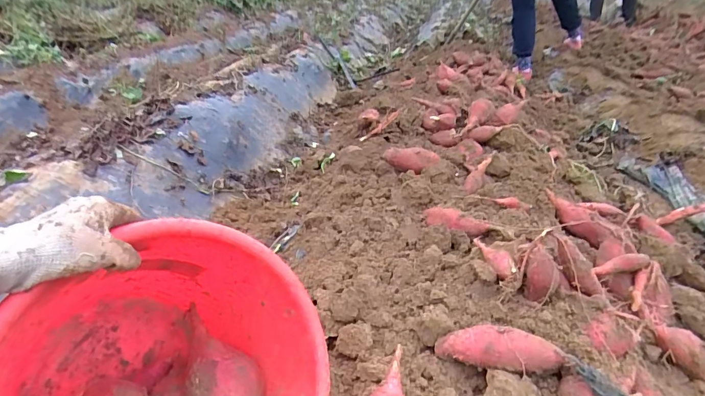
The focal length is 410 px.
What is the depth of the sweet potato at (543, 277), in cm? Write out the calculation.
Endpoints: (541, 244), (535, 302)
Physical size ≈ 8.6 cm
Apparent size = √((541 - 535)² + (302 - 244)²) = 58 px
Distance = focal length · physical size / apparent size = 410 · 8.6 / 58 = 60.8 cm
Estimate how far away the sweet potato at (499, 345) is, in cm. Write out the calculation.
Endpoints: (434, 344), (565, 361)
Physical size ≈ 17.8 cm
Apparent size = √((565 - 434)² + (361 - 344)²) = 132 px
Distance = focal length · physical size / apparent size = 410 · 17.8 / 132 = 55.3 cm
